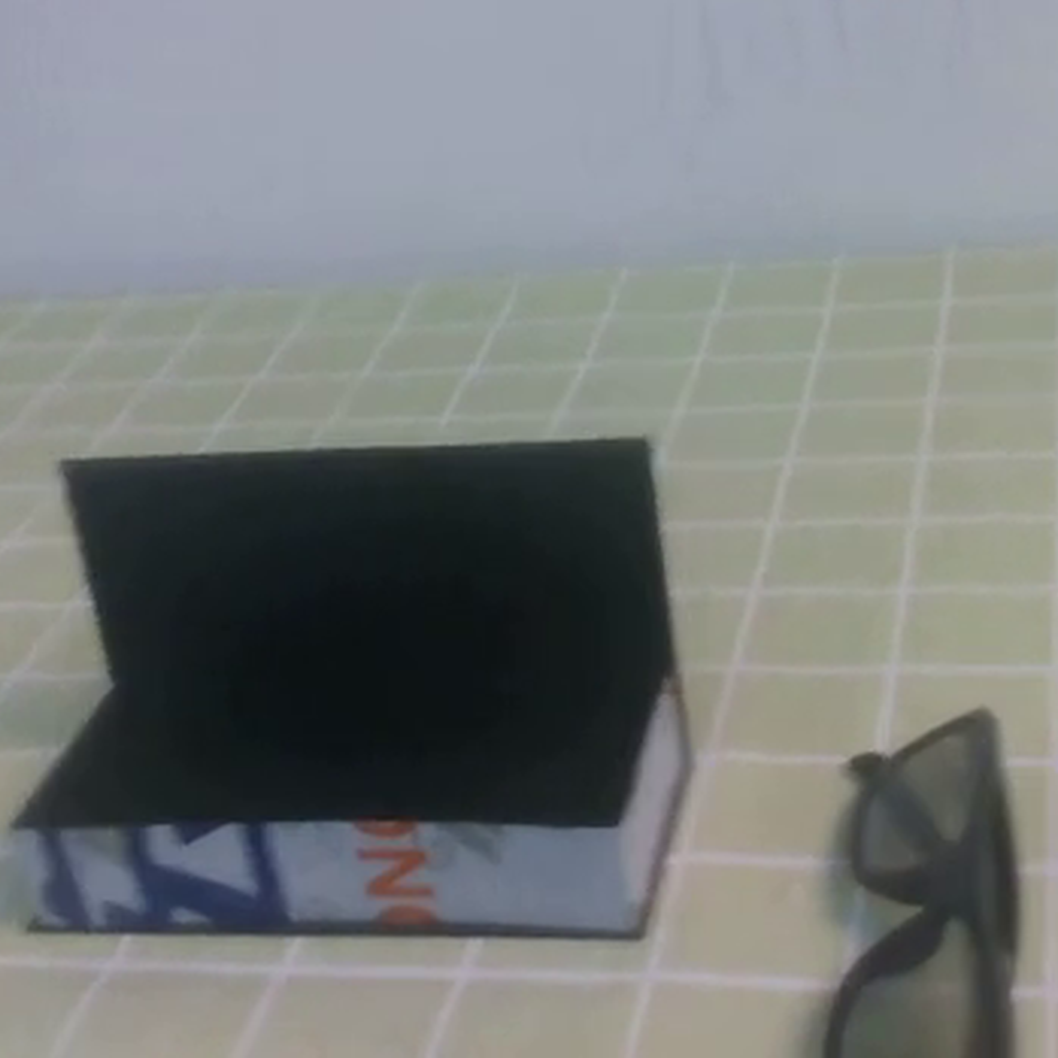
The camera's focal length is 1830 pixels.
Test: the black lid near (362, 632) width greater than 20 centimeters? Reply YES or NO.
NO
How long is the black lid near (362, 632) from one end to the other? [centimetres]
15.7 centimeters
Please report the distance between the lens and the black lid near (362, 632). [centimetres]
49.3 centimeters
